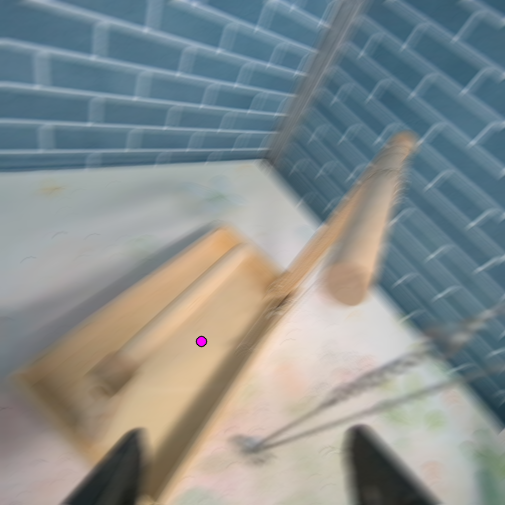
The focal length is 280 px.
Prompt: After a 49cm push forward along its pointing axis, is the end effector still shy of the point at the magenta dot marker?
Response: no

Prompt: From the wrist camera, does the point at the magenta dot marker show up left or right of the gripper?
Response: left

